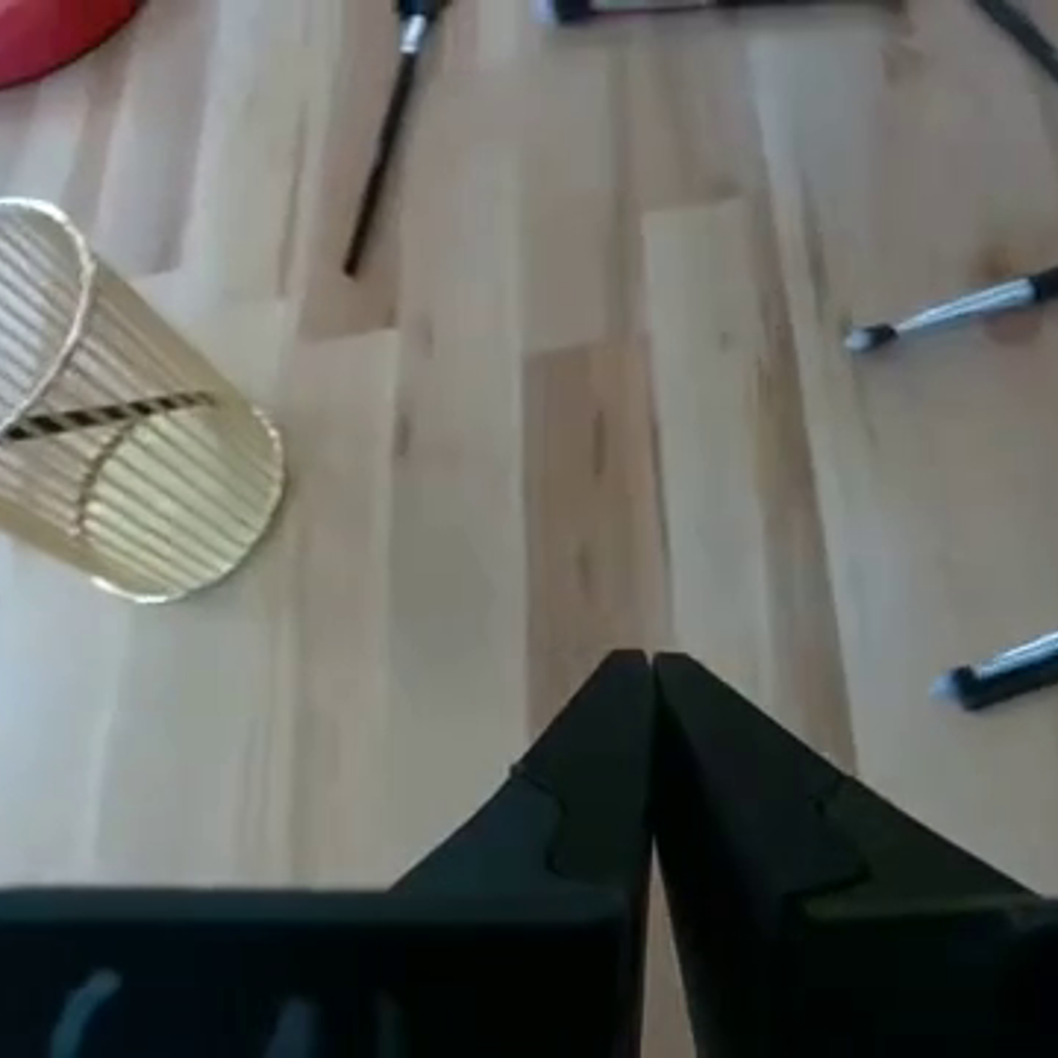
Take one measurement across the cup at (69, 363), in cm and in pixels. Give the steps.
True size: about 7.5 cm
Endpoints: (3, 529), (110, 265)
Size in pixels = sqrt((110 - 3)^2 + (529 - 265)^2) = 285 px
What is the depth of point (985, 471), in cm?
26.7
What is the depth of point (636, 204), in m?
0.329
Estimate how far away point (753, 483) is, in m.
0.280
